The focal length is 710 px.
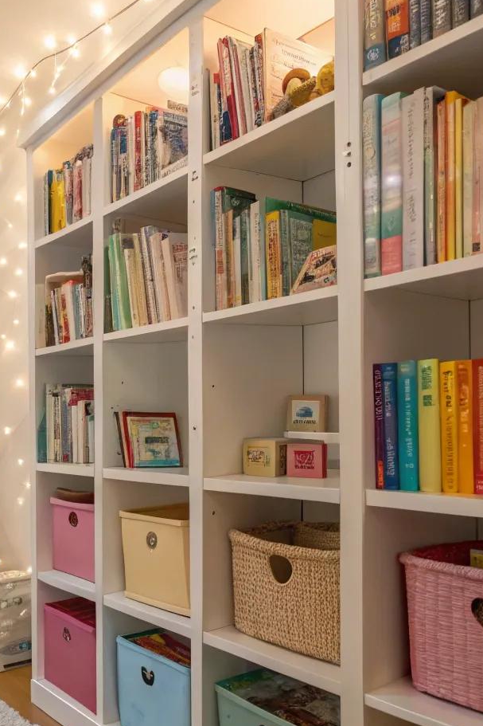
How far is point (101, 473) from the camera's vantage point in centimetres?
199

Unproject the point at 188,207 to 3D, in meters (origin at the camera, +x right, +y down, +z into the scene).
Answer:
(-0.13, -0.37, 1.72)

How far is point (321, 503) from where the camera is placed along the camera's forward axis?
6.06 feet

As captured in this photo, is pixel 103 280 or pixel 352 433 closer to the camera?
pixel 352 433

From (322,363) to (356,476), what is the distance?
0.58 metres

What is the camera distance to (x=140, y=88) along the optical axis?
2.11m

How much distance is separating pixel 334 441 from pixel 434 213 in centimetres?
55

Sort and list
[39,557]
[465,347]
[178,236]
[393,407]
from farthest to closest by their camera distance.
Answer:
[39,557] → [178,236] → [465,347] → [393,407]

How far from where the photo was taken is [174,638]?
202cm

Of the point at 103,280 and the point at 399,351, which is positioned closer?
the point at 399,351

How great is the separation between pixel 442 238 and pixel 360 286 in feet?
0.52

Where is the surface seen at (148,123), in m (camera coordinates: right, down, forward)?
(-0.26, -0.65, 1.95)

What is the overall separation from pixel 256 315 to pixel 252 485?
38 cm

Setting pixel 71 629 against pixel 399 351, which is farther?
pixel 71 629

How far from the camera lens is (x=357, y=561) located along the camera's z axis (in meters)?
1.26

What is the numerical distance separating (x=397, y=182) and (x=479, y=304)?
1.23 feet

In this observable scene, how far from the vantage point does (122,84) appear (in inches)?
81.5

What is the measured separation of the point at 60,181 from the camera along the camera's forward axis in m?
2.35

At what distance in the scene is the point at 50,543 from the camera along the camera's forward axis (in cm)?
232

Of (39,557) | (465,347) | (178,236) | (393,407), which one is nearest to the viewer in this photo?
(393,407)

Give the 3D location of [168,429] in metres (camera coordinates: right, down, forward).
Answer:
(-0.21, 0.19, 2.05)

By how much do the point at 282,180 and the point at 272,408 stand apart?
58 cm

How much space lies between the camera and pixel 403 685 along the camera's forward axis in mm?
1281
